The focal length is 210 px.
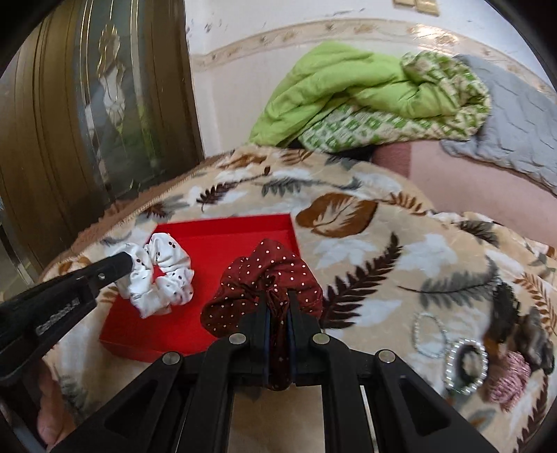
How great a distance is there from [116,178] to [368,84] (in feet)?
3.13

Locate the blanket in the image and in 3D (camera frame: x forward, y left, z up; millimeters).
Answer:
[383,251], at (306, -170, -15)

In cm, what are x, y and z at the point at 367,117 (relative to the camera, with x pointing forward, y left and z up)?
(44.5, -23.6, 31.7)

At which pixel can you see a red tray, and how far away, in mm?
(222,244), 339 mm

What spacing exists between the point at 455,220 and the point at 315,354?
1.553 feet

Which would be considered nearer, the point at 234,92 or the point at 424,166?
the point at 424,166

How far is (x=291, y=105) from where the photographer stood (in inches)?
20.58

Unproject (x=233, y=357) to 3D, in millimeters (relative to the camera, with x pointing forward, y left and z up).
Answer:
(70, 15, -43)

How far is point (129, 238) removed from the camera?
378mm

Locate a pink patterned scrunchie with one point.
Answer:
(512,379)

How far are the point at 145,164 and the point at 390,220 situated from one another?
3.139 feet

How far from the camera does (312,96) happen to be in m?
0.48

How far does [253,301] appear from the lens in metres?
0.12

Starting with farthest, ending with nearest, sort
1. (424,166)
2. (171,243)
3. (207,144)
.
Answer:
(207,144) → (424,166) → (171,243)

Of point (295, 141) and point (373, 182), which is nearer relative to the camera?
point (373, 182)

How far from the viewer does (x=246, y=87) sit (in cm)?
77.7

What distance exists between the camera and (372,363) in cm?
6.6

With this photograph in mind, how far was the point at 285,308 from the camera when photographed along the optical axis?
0.345 ft

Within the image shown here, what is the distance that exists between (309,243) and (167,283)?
0.22m

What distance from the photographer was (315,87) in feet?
1.51
